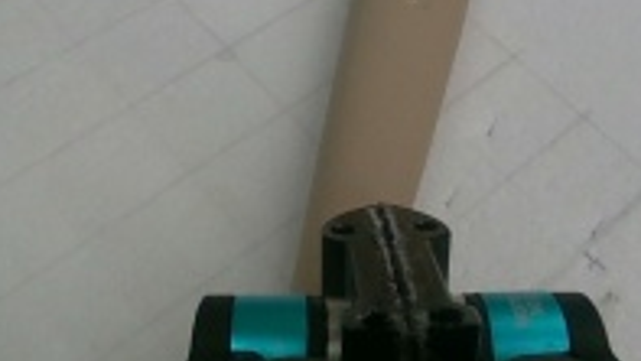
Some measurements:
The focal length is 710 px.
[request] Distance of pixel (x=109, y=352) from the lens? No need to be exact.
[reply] 12cm
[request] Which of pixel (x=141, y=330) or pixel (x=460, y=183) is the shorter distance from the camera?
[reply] pixel (x=141, y=330)
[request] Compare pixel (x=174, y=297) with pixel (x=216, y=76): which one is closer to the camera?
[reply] pixel (x=174, y=297)
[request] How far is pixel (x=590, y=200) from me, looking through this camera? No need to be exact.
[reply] 14cm
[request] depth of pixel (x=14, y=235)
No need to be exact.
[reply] 12cm
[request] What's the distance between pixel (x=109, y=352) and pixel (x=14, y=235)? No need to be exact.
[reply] 3cm
